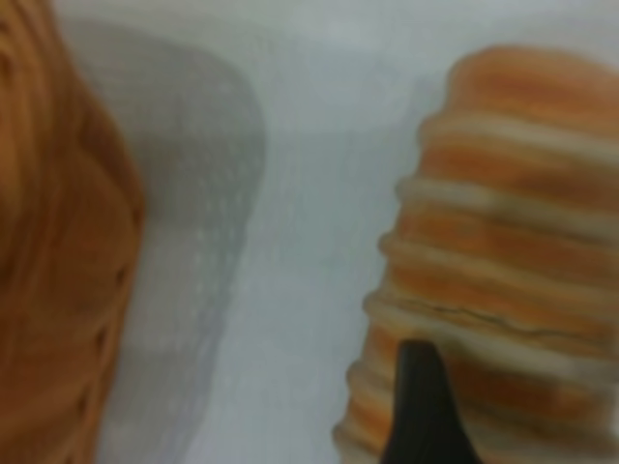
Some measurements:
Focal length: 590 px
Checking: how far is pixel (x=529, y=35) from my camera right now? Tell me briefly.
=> It's roughly 16.7cm from the lens.
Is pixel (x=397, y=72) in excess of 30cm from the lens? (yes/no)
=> No
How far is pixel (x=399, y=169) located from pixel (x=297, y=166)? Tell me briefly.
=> Somewhere around 3.1cm.
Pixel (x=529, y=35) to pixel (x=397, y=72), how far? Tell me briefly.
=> 3.8cm
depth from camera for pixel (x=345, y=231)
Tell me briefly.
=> Depth: 17.4cm.
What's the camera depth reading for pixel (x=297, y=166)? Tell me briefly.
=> Approximately 17.9cm.
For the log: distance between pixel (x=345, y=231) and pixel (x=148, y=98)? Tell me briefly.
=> Looks like 8.0cm.
